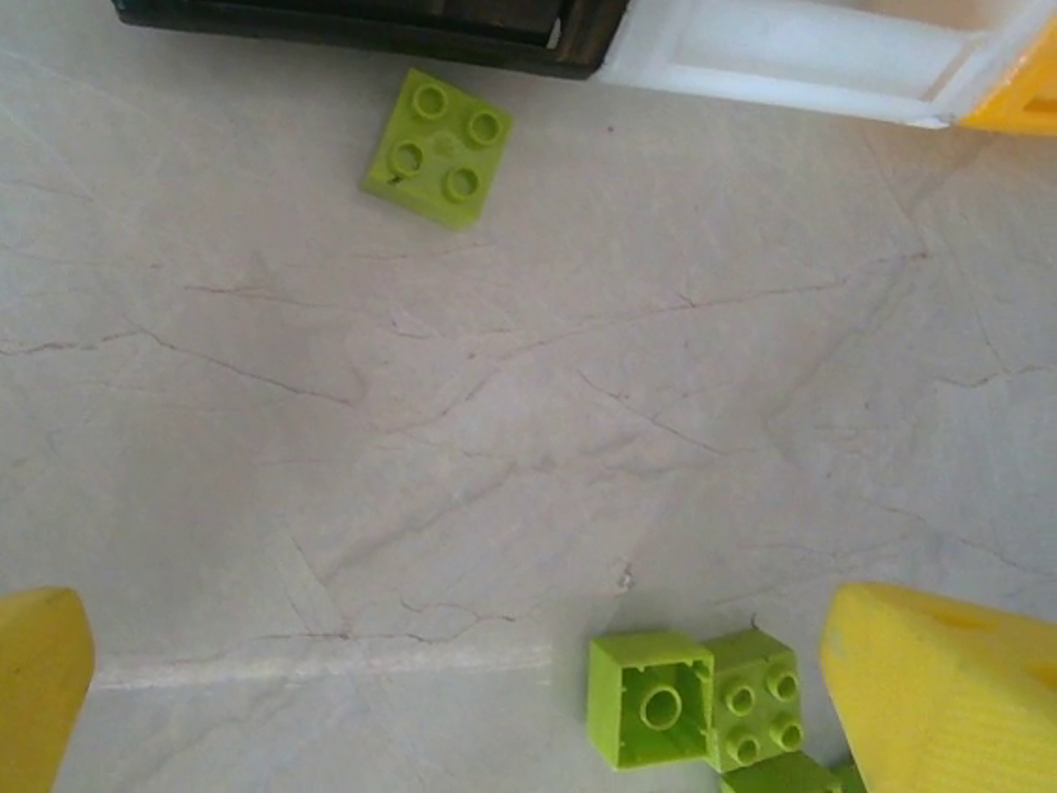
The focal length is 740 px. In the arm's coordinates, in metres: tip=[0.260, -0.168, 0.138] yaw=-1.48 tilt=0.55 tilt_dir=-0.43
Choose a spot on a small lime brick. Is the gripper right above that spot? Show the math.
Small lime brick: at (441, 150)
Where the gripper would land: (328, 477)
Offset right in the image: about 0.028 m
Offset up in the image: about 0.089 m
Image right, in the arm's axes = (cos(yaw), sin(yaw)) = (cos(-1.48), sin(-1.48)) = (0.091, -0.996)
Image up, in the arm's axes = (-sin(yaw), cos(yaw)) = (0.996, 0.091)
Move = offset right * image right + offset up * image up = 0.028 * (0.091, -0.996) + 0.089 * (0.996, 0.091) = (0.091, -0.020) m
New position = tip + move = (0.260, -0.168) + (0.091, -0.020) = (0.351, -0.188) m
Length of the move = sqrt(0.091^2 + (-0.020)^2) = 0.093 m
Lined up (within 0.02 m)? 0.093 >= 0.02, so no
